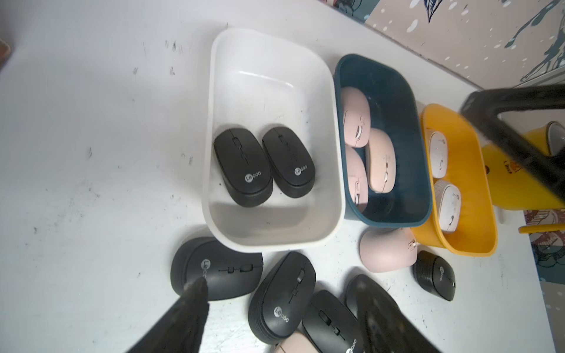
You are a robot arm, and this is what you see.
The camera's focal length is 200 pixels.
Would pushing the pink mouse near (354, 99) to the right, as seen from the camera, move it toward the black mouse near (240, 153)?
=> No
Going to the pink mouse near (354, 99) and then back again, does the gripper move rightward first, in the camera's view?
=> Yes
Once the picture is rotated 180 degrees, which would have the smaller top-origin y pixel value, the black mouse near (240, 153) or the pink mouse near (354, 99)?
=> The black mouse
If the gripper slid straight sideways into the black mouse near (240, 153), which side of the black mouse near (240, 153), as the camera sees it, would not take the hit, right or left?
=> Left
